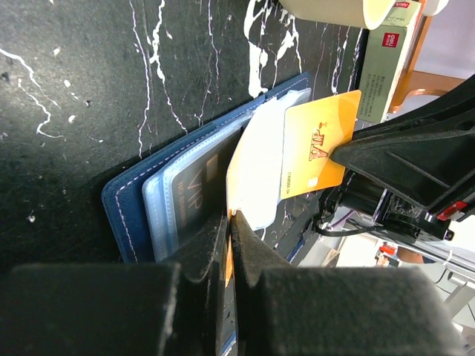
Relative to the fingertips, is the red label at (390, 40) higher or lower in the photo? higher
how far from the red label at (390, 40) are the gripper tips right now around 0.245 meters
